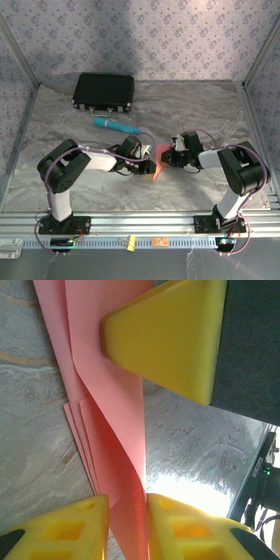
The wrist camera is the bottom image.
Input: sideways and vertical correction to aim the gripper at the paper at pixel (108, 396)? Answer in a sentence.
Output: Lining up the fingers on the paper at pixel (108, 396) means moving them 0.7 cm to the left and 4.1 cm up.
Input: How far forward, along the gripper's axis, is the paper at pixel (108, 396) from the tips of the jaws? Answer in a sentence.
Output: In the pointing direction, the distance still to close between the jaws and the paper at pixel (108, 396) is 1.7 cm.
